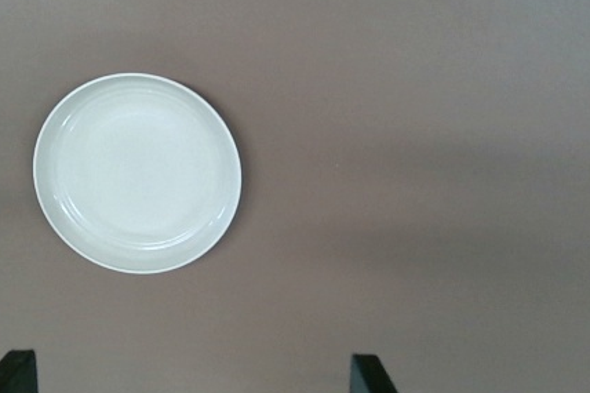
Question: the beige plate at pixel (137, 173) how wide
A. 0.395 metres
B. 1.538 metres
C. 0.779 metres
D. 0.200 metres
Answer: D.

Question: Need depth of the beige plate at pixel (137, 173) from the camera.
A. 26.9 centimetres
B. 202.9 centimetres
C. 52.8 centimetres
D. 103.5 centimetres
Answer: C.

